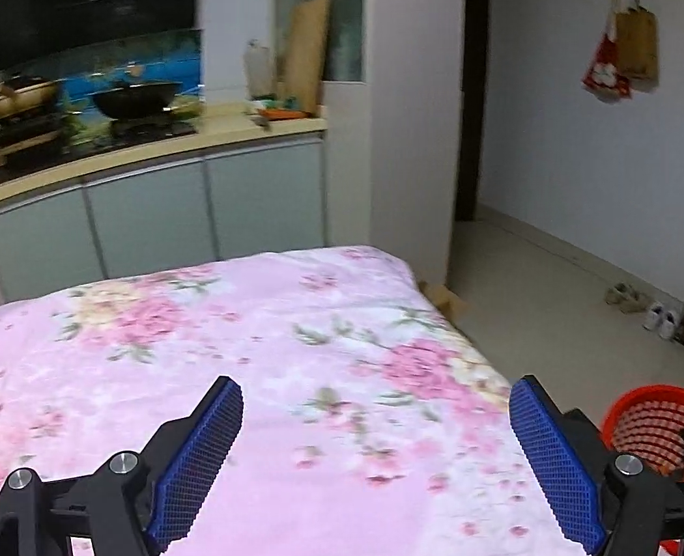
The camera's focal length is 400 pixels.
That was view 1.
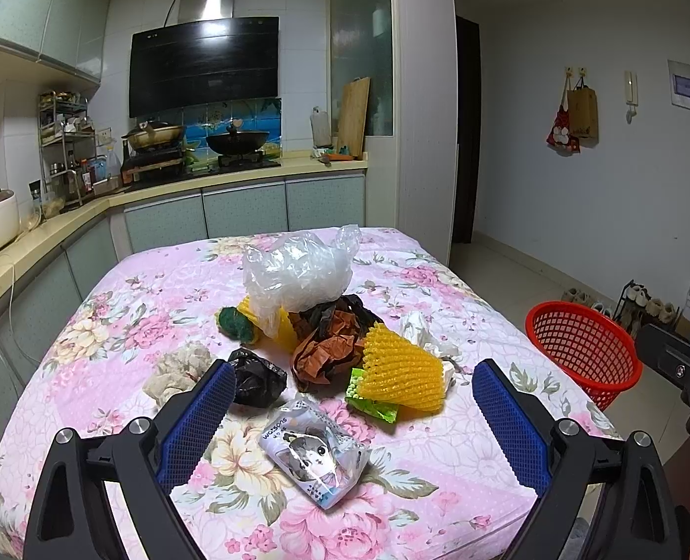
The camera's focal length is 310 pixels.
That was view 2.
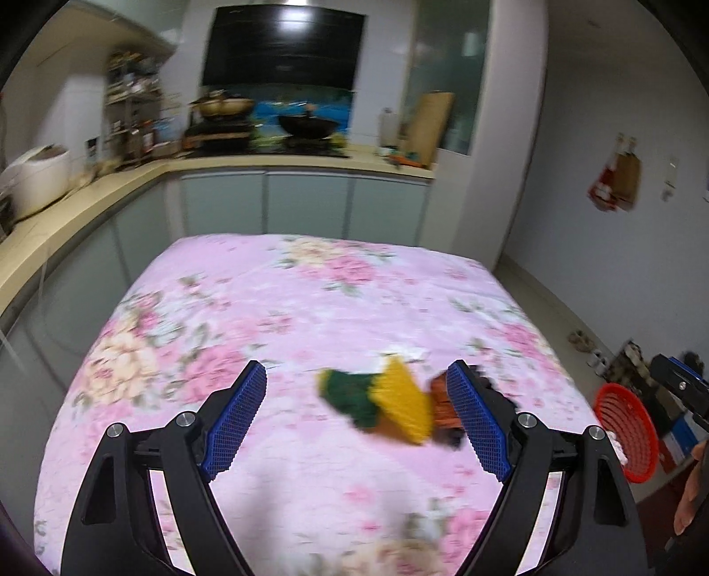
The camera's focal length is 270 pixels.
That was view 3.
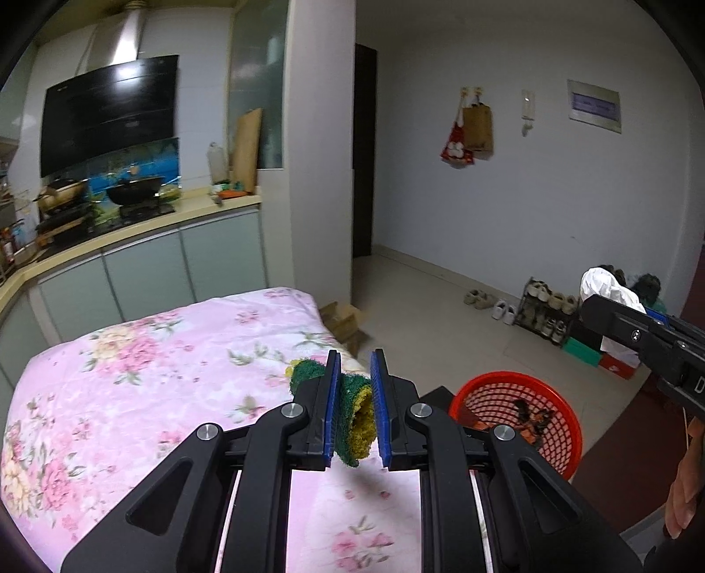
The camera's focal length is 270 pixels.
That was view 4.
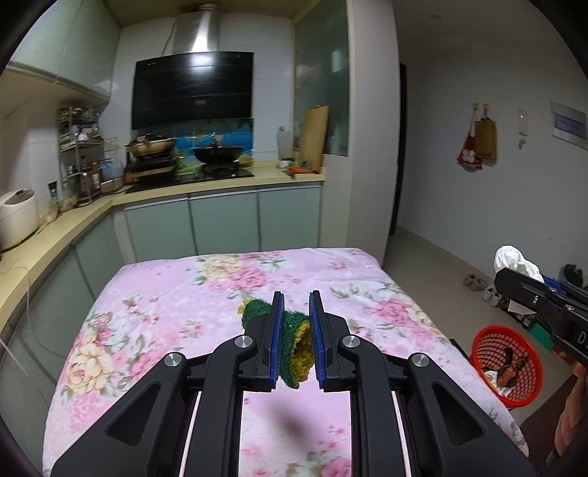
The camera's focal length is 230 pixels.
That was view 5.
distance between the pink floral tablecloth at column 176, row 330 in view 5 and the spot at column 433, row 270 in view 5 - 203.0 centimeters
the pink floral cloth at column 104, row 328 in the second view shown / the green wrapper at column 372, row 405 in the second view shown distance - 39.3 centimeters
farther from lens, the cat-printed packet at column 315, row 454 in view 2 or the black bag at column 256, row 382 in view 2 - The black bag
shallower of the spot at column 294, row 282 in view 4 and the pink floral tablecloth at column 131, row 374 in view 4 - The pink floral tablecloth at column 131, row 374 in view 4
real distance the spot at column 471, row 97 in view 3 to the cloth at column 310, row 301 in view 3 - 106.4 centimeters
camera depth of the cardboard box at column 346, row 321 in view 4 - 121.1 centimeters
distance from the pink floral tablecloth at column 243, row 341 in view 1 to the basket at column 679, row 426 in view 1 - 48.2 centimeters
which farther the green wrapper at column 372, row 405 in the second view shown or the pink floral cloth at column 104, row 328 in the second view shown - The pink floral cloth
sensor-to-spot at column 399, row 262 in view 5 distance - 188.1 centimeters
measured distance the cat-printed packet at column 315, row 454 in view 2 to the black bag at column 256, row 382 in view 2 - 7.9 centimeters
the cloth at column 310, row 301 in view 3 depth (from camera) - 36.8 centimeters
